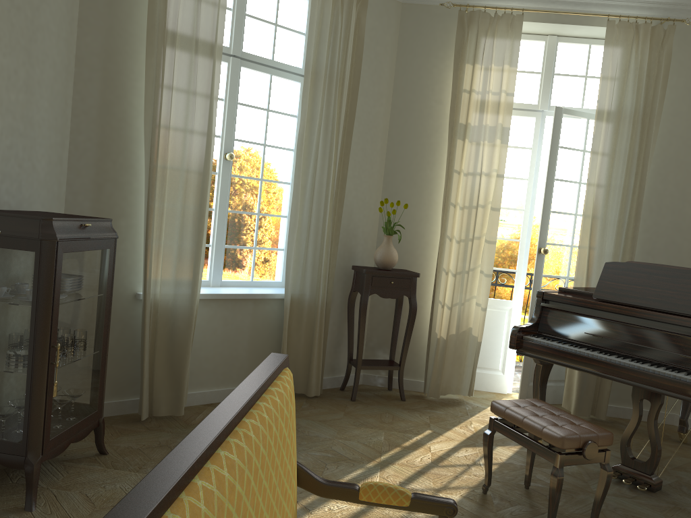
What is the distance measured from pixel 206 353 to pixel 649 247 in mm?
3880

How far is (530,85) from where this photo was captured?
559 centimetres

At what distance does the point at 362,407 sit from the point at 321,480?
310 cm

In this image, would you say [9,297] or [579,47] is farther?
[579,47]

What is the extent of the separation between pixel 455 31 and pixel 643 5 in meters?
1.58

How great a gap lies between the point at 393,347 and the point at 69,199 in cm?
293

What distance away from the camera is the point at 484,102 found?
5166 millimetres

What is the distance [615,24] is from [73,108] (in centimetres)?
432

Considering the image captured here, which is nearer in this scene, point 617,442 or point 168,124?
point 168,124

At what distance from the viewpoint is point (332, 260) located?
501 cm

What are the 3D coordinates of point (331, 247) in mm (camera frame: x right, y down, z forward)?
(-116, -94, 5029)

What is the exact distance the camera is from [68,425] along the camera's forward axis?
309 cm

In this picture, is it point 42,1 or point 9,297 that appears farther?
point 42,1

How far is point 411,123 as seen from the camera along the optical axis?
5.41 m

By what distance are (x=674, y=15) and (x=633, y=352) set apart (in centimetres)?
318

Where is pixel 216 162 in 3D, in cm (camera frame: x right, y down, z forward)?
(-102, -77, 476)

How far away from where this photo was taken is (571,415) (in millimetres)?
3320

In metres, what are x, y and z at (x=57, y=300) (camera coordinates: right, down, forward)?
(-1.37, 0.20, 2.85)

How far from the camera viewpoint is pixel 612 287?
390 cm

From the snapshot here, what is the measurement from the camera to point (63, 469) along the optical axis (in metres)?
3.27

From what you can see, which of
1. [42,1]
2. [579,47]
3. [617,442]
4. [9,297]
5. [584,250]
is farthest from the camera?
[579,47]

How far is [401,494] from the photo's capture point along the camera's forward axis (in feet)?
5.96

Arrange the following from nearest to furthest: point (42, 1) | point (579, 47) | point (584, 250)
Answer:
point (42, 1) < point (584, 250) < point (579, 47)
